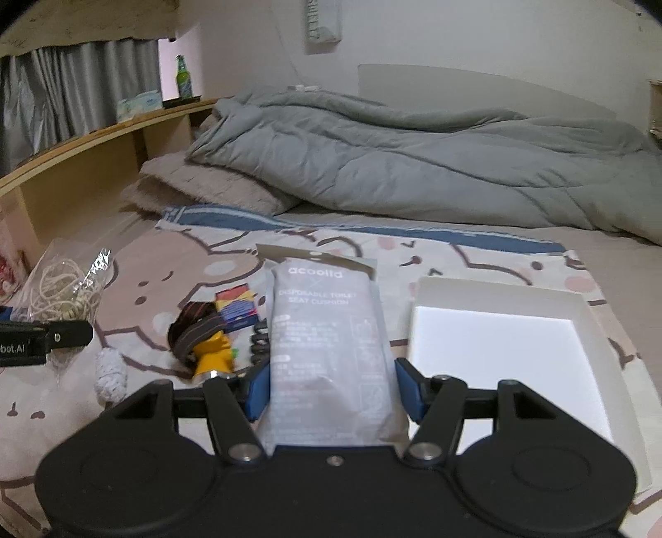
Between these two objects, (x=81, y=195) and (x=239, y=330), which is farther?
(x=81, y=195)

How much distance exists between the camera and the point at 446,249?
539 millimetres

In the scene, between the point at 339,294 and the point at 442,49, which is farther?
the point at 442,49

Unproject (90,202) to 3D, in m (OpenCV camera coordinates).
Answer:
(-0.867, -0.297, 0.790)

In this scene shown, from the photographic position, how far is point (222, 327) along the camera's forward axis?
1.115 feet

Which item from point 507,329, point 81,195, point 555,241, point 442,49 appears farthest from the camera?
point 442,49

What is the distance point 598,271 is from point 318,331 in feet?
2.23

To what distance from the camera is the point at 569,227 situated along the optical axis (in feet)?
2.13

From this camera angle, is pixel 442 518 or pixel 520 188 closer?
pixel 442 518

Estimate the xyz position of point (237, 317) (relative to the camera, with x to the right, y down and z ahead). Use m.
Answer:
(-0.145, 0.044, 0.430)

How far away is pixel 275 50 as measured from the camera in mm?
992

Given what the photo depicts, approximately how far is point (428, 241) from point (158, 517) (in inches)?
22.60

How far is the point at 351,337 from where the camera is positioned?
0.438 ft

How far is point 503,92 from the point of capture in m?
0.89

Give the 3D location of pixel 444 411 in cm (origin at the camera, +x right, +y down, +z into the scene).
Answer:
(2.8, 3.2, 7.2)

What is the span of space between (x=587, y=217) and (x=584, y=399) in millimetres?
621

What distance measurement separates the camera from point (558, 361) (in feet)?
1.06

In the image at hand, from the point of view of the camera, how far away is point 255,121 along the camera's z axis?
71.4 centimetres

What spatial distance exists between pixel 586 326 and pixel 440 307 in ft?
0.76

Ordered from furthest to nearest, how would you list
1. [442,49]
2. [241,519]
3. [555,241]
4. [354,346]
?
1. [442,49]
2. [555,241]
3. [354,346]
4. [241,519]

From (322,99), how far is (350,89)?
11.25 inches

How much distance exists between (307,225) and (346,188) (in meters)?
0.14

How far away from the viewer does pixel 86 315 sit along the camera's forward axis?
0.15 meters
